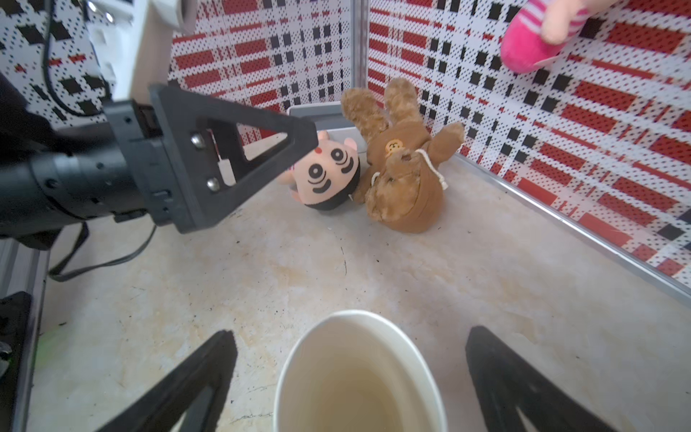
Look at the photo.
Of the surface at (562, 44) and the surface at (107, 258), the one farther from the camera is the surface at (107, 258).
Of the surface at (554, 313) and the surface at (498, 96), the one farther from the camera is the surface at (498, 96).
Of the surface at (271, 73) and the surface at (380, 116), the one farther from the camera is the surface at (271, 73).
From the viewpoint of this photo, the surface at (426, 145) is 41 cm away.
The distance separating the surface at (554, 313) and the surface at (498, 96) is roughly 37 cm.
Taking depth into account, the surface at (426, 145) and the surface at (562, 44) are 19 cm apart.
